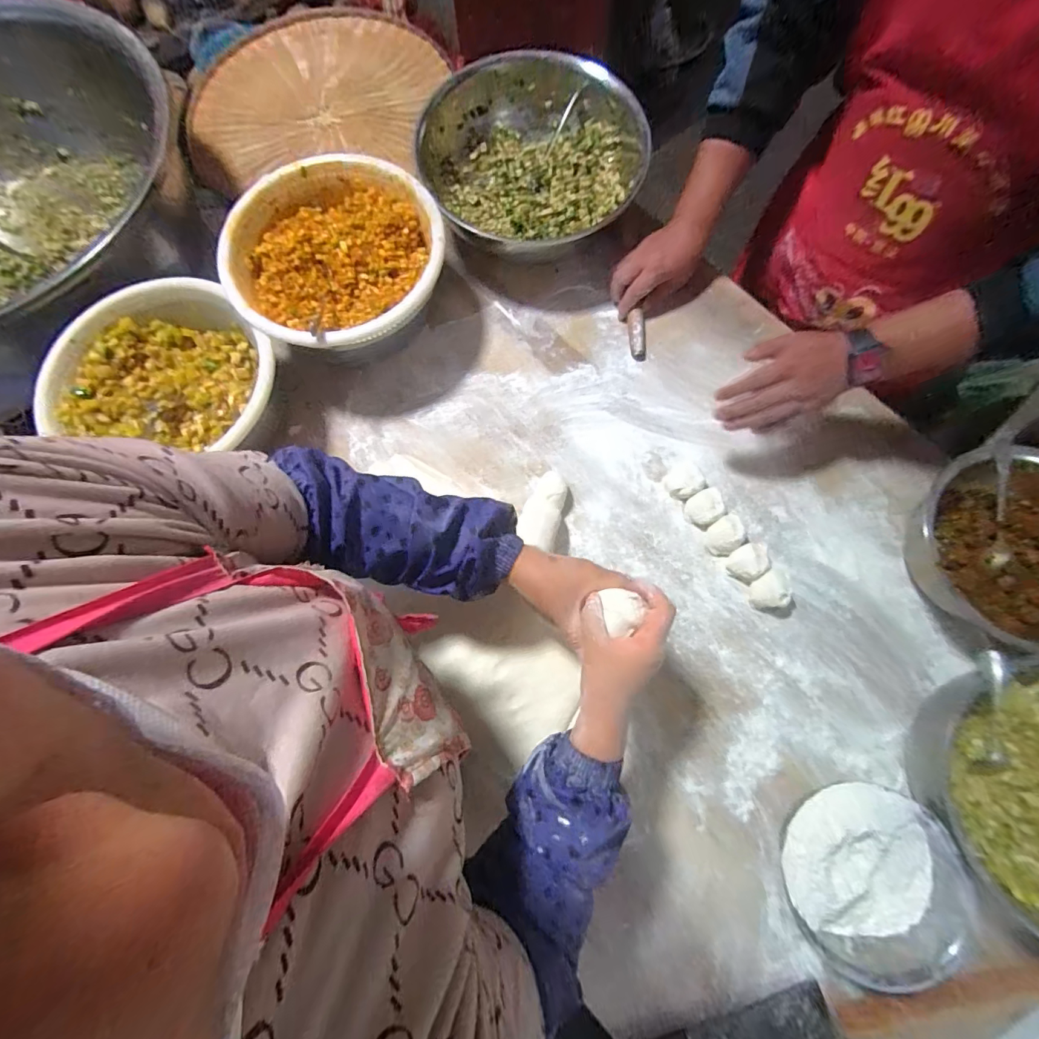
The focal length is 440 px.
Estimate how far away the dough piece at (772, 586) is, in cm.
58.3
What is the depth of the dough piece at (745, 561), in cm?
59.6
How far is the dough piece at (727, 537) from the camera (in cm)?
60.8
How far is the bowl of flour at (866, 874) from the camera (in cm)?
48.1
